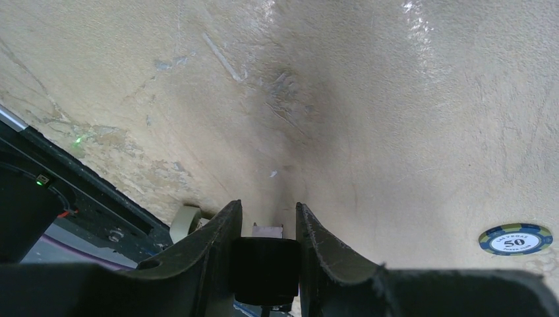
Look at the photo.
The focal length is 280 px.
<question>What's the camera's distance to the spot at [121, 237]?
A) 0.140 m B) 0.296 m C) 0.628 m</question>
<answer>B)</answer>
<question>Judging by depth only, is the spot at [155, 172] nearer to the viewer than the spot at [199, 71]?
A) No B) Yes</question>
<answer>A)</answer>
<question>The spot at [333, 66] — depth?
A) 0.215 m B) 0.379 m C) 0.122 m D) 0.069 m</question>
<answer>C)</answer>
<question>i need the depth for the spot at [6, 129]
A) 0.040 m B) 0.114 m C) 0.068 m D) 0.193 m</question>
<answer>D)</answer>
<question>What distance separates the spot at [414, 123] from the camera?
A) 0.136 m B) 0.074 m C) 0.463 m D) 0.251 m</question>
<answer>A)</answer>
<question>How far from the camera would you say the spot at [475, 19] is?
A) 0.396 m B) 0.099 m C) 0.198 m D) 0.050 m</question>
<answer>B)</answer>
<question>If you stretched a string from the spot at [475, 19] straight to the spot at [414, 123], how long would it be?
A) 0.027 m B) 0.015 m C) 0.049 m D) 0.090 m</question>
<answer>C)</answer>
